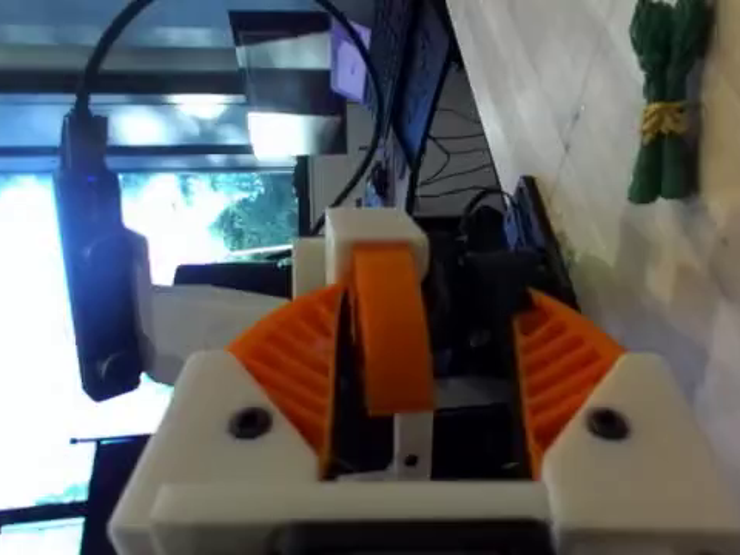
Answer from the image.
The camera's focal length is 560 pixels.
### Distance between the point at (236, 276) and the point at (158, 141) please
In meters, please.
3.48

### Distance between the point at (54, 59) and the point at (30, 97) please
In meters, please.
0.27

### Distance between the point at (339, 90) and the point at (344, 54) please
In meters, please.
0.17

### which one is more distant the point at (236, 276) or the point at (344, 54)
point at (344, 54)

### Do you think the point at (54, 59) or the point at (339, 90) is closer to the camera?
point at (339, 90)

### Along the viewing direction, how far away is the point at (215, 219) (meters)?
3.53

